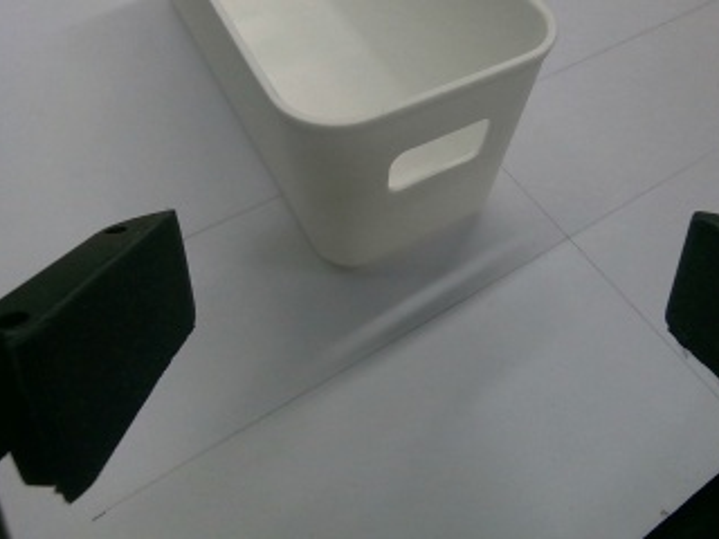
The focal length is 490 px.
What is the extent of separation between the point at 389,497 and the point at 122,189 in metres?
0.187

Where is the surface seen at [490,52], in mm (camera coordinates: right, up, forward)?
(52, 86, 188)

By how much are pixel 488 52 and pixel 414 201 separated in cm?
6.8

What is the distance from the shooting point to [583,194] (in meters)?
0.232

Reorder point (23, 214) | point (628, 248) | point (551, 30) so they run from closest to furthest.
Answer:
point (551, 30)
point (628, 248)
point (23, 214)

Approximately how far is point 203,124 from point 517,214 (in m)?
0.170

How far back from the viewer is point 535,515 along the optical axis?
16.3cm

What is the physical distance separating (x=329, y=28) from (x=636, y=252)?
220mm

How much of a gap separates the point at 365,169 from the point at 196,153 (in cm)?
13.4

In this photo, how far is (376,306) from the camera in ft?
0.675

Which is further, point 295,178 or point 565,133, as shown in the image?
point 565,133

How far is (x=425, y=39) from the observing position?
0.230m

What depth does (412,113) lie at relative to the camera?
13.9cm

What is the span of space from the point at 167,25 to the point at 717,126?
1.080ft

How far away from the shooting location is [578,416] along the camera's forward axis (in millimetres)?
179

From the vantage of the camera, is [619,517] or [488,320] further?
[488,320]

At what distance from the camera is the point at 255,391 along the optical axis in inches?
7.46

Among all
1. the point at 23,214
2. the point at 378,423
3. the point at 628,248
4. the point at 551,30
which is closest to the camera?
the point at 551,30

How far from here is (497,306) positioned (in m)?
0.203

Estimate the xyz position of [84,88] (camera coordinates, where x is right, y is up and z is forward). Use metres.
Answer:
(-0.152, 0.101, 0.280)

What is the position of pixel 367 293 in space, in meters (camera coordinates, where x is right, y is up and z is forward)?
(0.004, -0.010, 0.209)

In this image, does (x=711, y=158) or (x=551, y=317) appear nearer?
(x=551, y=317)

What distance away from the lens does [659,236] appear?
0.218m
